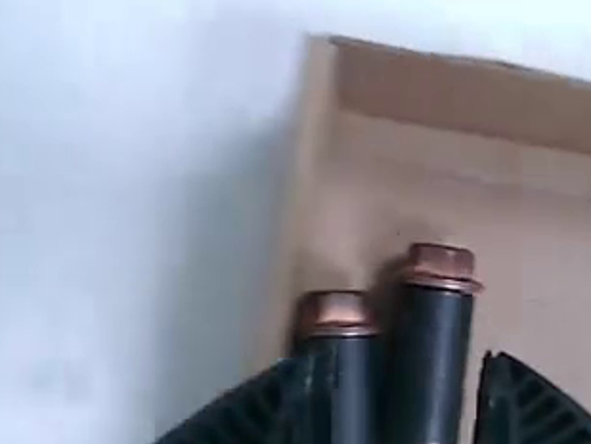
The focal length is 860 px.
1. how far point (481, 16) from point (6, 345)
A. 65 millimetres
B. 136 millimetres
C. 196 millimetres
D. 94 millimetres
B. 136 millimetres
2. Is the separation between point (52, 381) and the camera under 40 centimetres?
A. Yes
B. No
A. Yes
